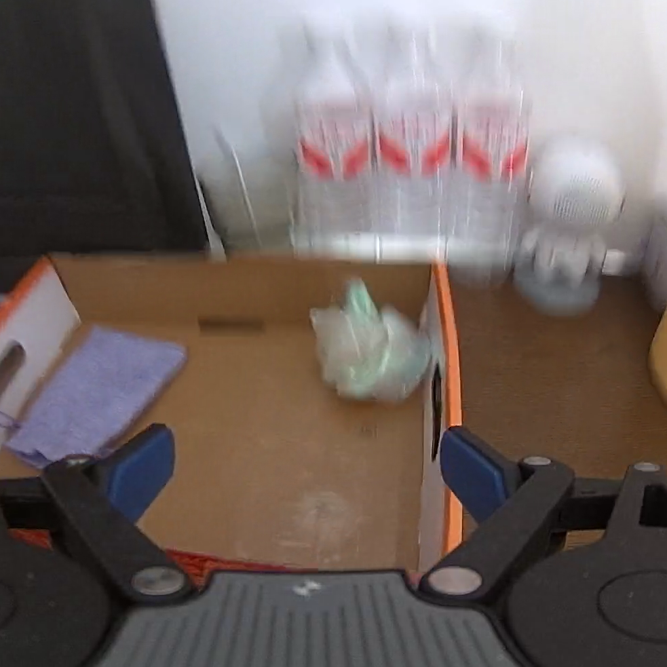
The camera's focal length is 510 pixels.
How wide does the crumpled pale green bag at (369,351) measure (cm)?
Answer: About 8.5 cm
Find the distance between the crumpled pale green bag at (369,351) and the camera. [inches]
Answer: About 12.2 in
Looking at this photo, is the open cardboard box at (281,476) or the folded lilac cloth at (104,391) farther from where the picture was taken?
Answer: The folded lilac cloth
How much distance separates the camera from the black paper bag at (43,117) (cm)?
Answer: About 32.7 cm
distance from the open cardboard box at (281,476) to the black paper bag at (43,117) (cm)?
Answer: About 31.2 cm
